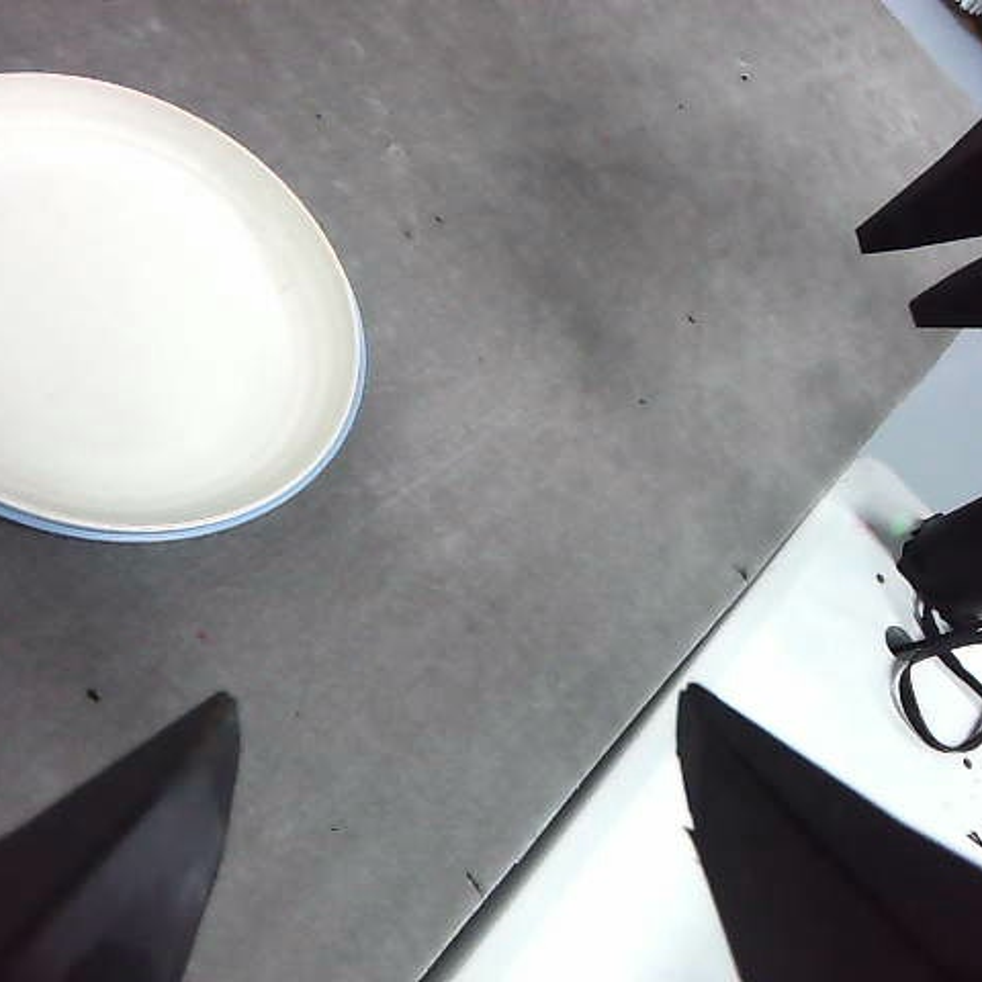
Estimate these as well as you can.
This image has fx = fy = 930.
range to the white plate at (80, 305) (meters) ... 0.387
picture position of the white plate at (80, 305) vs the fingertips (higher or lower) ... higher
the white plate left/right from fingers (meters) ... 0.159 left
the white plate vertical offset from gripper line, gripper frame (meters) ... 0.008 up
